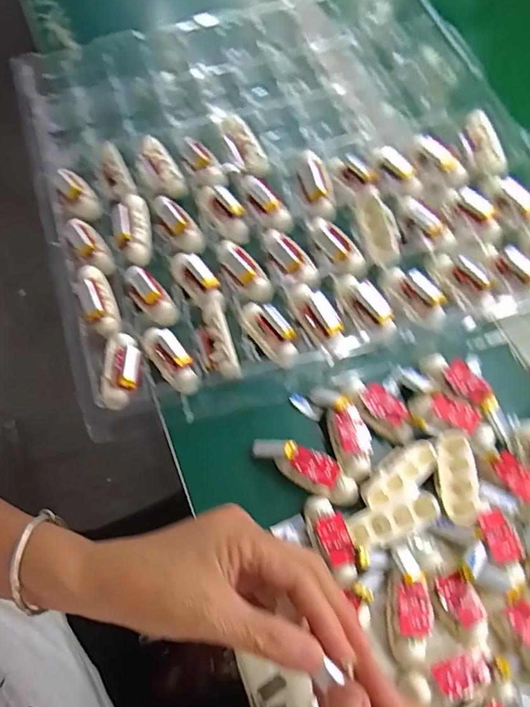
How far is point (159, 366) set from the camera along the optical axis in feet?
1.29

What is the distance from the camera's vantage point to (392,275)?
0.46 metres

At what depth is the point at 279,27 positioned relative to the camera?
642mm

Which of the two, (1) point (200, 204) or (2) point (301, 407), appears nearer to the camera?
(2) point (301, 407)

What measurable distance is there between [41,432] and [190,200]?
2.705 feet

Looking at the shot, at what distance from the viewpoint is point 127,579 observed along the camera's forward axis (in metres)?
0.21

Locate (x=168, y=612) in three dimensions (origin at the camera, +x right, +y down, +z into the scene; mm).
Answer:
(-45, 123, 198)

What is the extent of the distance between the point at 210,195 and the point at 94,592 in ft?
1.26

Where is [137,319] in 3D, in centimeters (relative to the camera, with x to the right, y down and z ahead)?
(-11.0, -2.4, 40.2)

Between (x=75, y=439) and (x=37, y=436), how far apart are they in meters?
0.10

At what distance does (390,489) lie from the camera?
0.35m

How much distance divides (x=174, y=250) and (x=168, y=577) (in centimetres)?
31.7

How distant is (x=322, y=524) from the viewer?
327 millimetres

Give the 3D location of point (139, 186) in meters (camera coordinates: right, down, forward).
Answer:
(-0.126, -0.152, 0.485)

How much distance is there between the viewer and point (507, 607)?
0.31m

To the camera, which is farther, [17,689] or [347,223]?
[347,223]

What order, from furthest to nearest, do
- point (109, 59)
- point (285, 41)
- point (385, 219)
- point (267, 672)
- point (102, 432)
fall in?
point (285, 41) → point (109, 59) → point (385, 219) → point (102, 432) → point (267, 672)

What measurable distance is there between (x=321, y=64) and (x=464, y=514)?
1.710 feet

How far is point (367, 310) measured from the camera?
43.0 cm

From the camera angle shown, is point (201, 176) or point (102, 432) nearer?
point (102, 432)

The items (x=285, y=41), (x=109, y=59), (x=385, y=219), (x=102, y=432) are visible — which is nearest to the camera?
(x=102, y=432)

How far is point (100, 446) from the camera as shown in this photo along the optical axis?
1.09 metres

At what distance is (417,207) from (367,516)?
0.964ft
